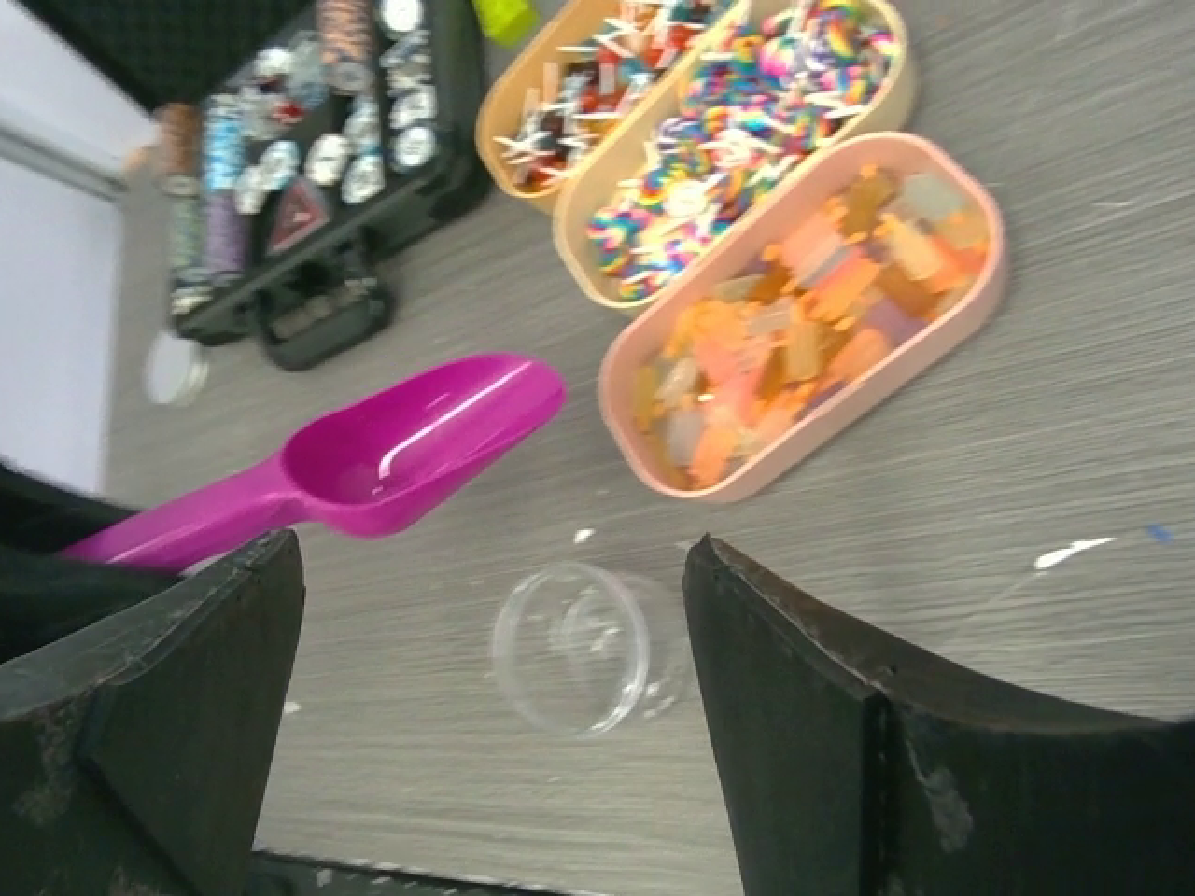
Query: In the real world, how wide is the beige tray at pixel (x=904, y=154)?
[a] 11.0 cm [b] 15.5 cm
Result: a
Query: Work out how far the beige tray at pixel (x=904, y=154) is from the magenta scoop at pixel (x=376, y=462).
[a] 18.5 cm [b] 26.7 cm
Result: b
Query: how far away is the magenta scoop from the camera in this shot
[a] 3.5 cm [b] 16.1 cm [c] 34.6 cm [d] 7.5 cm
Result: c
